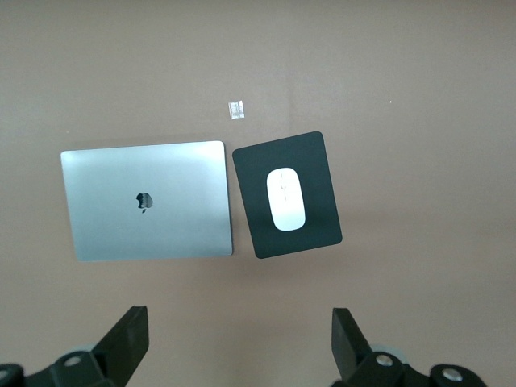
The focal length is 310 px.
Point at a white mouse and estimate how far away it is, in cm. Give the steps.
Location: (284, 189)
Opposite edges: (279, 168), (292, 230)
Size in the image = sqrt((292 - 279)**2 + (230 - 168)**2) = 63 px
Physical size ~ 11.5 cm
Distance = focal length * physical size / size in the image = 310 * 11.5 / 63 = 56.6 cm
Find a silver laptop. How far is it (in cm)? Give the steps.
Location: (149, 201)
Opposite edges: (68, 208), (228, 197)
Size in the image = sqrt((228 - 68)**2 + (208 - 197)**2) = 160 px
Physical size ~ 30.2 cm
Distance = focal length * physical size / size in the image = 310 * 30.2 / 160 = 58.5 cm
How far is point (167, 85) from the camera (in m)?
0.545
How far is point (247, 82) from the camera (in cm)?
53.6
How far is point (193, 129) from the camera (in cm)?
55.5
